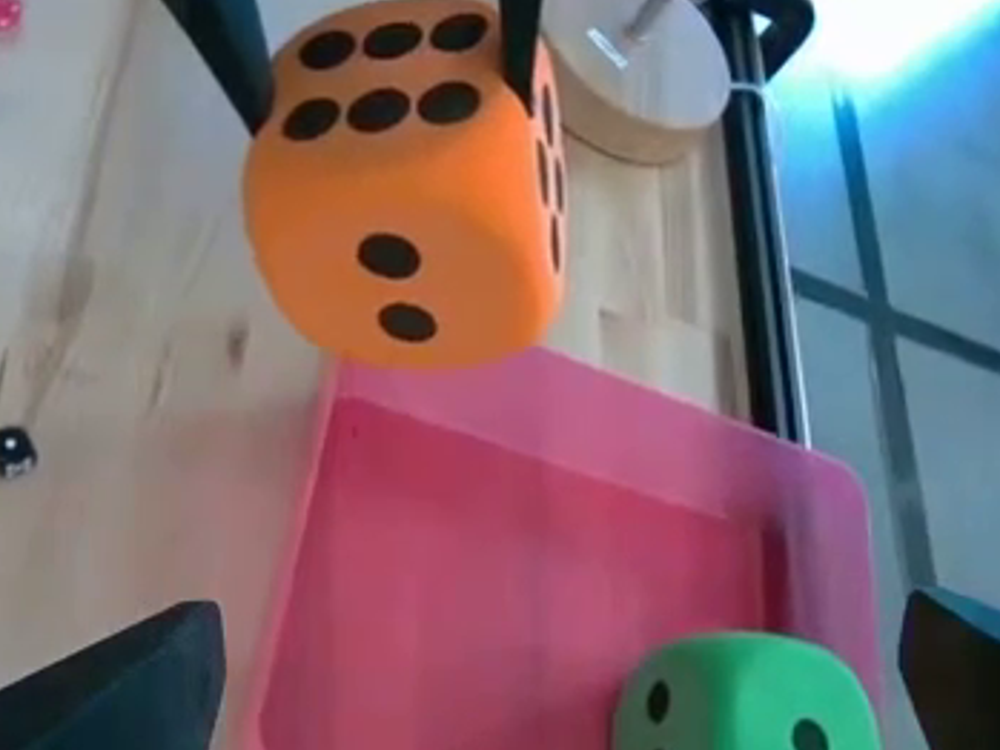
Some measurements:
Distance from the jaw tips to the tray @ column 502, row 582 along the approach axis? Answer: 27.6 centimetres
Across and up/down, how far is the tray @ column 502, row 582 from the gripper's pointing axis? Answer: left 0.9 centimetres, then down 12.7 centimetres
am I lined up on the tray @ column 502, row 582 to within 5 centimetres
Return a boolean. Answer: false
